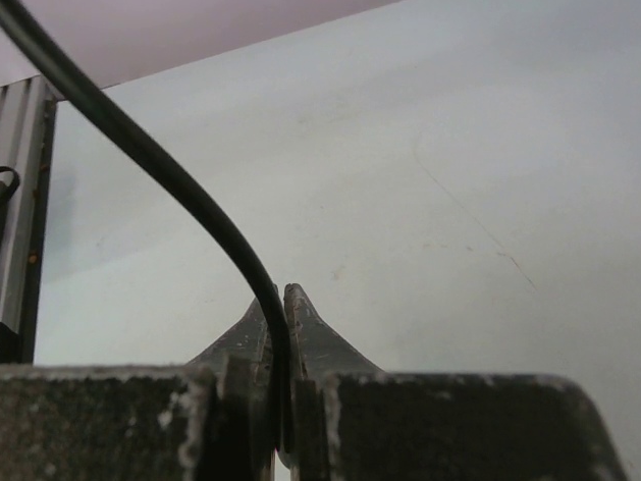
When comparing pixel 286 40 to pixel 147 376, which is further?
pixel 286 40

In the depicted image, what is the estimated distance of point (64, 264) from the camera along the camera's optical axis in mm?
317

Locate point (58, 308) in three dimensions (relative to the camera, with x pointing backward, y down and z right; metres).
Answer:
(-0.291, 0.048, -0.184)

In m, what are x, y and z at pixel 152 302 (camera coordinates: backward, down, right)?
(-0.288, 0.042, -0.114)

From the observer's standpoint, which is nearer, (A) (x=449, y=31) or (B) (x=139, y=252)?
(B) (x=139, y=252)

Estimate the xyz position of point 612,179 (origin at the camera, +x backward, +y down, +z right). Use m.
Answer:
(-0.321, -0.042, 0.202)

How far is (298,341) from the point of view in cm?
9.2

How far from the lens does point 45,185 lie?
38.0 centimetres

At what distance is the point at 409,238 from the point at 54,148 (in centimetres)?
35.6

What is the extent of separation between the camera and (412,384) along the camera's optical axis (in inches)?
1.36

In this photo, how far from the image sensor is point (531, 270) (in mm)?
280

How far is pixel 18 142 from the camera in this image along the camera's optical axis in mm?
434

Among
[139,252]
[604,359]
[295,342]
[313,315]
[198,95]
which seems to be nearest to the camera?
[295,342]

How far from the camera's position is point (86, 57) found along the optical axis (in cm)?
51.8

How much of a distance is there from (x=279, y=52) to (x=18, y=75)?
12.89 inches

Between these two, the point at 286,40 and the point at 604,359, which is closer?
the point at 604,359

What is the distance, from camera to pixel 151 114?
17.03 inches

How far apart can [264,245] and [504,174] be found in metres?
0.184

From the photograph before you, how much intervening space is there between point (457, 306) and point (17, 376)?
0.259 metres

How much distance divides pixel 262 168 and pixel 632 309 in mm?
265

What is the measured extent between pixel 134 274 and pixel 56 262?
0.230 ft

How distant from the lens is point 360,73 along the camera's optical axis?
439 millimetres

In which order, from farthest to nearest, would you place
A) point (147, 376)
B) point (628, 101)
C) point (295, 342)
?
point (628, 101), point (295, 342), point (147, 376)
